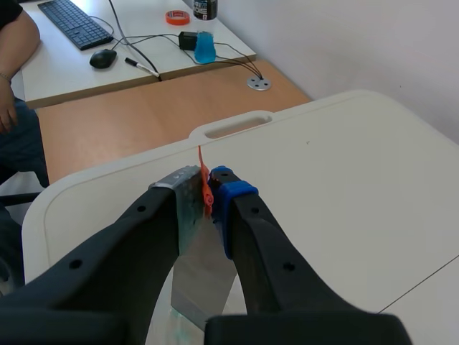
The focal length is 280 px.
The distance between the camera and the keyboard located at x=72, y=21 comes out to 963 millimetres.
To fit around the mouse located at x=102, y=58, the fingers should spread 69 millimetres.
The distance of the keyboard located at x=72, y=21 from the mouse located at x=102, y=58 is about 296 millimetres.
